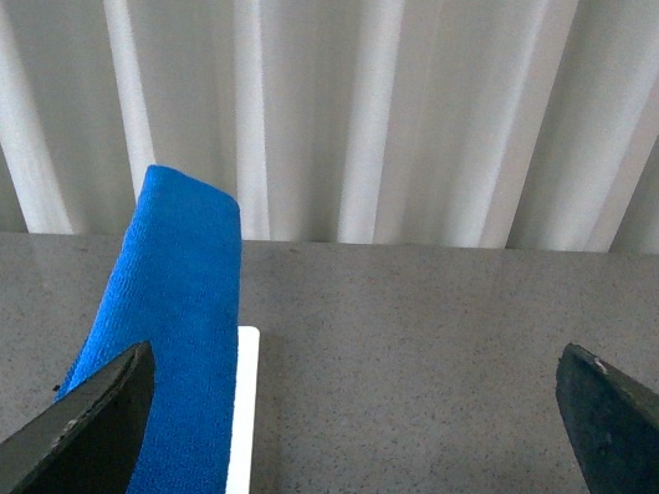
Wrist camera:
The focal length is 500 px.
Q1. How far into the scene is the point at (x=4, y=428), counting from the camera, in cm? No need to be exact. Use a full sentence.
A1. The range from the camera to the point at (x=4, y=428) is 39 cm.

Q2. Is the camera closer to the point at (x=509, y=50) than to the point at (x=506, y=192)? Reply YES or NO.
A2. YES

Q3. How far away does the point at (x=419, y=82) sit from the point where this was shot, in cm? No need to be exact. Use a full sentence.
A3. Looking through the camera, the point at (x=419, y=82) is about 59 cm away.

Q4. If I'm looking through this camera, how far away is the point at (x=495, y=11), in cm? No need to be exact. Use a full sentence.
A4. The point at (x=495, y=11) sits 57 cm from the camera.

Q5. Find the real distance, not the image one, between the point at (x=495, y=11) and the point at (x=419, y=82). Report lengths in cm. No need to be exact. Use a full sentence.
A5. The real-world distance between the point at (x=495, y=11) and the point at (x=419, y=82) is approximately 11 cm.

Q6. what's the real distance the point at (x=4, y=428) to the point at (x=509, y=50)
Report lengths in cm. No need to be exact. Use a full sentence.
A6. distance from the point at (x=4, y=428) to the point at (x=509, y=50) is roughly 63 cm

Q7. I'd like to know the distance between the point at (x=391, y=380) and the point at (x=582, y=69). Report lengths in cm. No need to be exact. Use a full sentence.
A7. The distance from the point at (x=391, y=380) to the point at (x=582, y=69) is 45 cm.

